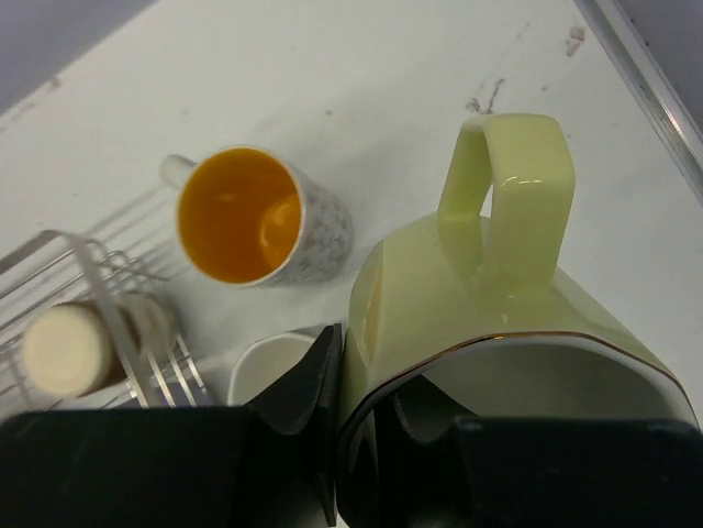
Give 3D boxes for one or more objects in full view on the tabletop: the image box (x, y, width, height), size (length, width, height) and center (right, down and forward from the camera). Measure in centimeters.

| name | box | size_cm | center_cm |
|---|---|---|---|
| white cup | [159, 145, 194, 142] | [11.9, 7.8, 11.5] | [-5.5, -4.1, 32.4] |
| white patterned mug | [159, 145, 194, 142] | [11.1, 8.4, 12.3] | [-6.3, -2.7, 32.1] |

